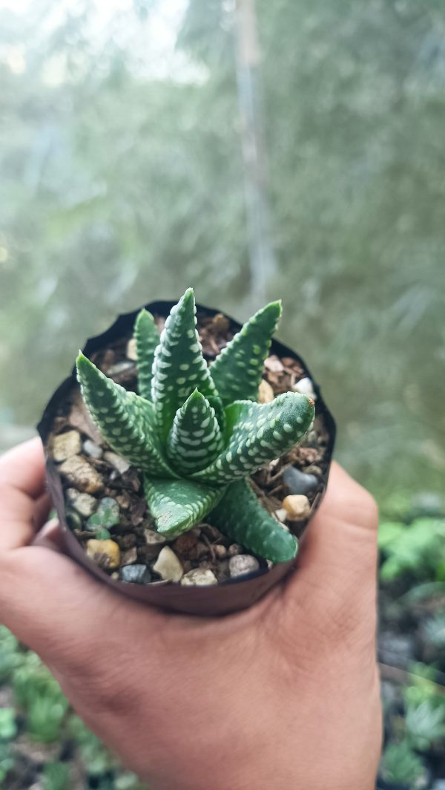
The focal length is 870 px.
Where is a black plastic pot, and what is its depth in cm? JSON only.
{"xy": [158, 590], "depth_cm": 21.1}
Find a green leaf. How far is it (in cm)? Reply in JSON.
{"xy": [178, 364], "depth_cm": 20.7}
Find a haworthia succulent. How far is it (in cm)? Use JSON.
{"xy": [200, 426], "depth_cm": 20.3}
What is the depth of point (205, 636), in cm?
22.5
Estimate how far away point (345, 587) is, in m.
0.244
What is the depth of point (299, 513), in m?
0.230
